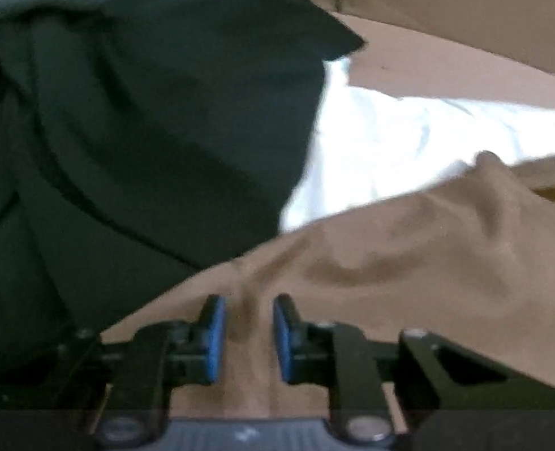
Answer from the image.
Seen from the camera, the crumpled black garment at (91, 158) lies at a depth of 17 centimetres.
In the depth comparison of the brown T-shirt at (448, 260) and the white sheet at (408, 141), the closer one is the brown T-shirt.
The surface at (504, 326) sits 19 centimetres from the camera.
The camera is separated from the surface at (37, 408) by 6 centimetres.
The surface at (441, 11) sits 36 centimetres from the camera.
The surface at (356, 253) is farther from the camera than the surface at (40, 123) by 4 centimetres.
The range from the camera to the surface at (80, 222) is 16 centimetres.
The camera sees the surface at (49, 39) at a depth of 17 centimetres.
